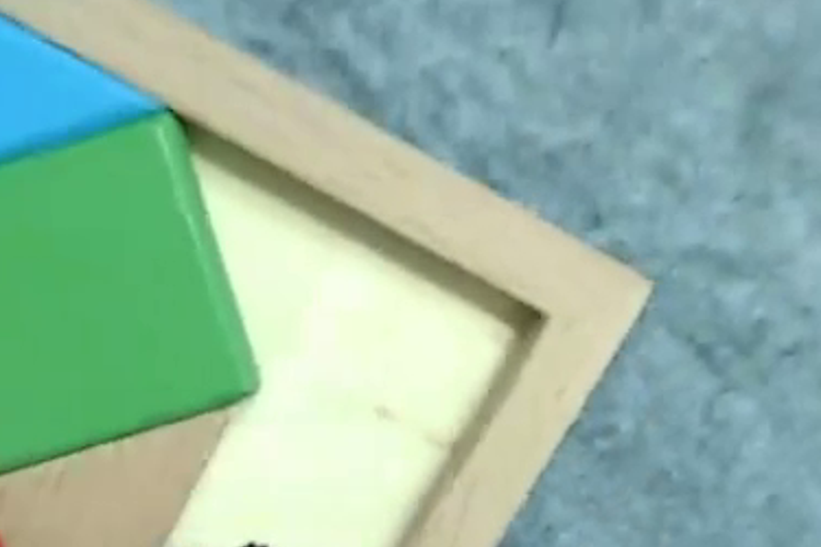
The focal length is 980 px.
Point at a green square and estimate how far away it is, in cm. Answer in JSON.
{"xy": [66, 263], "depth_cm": 12.0}
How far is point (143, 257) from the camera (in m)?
0.120
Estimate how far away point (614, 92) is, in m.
0.121
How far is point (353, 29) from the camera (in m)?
0.120
